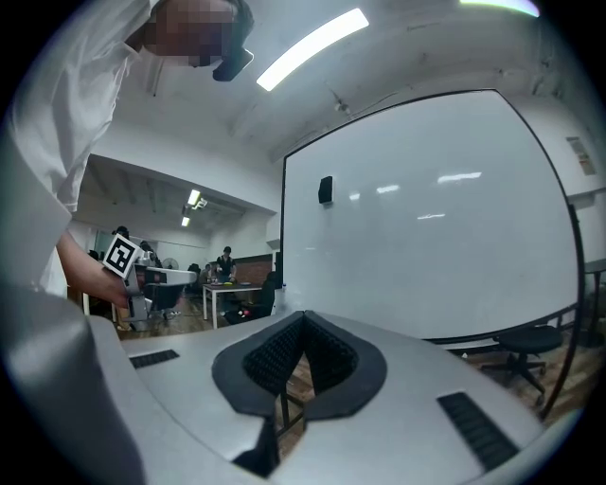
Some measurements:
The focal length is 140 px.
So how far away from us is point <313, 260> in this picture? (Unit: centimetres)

56.0 centimetres.

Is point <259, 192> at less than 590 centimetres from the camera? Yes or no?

Yes.

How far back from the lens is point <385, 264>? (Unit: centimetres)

40.9 centimetres.

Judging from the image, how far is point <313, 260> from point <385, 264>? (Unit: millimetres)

264 millimetres.

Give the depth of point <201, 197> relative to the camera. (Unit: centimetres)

317.2 centimetres.

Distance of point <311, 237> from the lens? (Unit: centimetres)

58.5 centimetres.

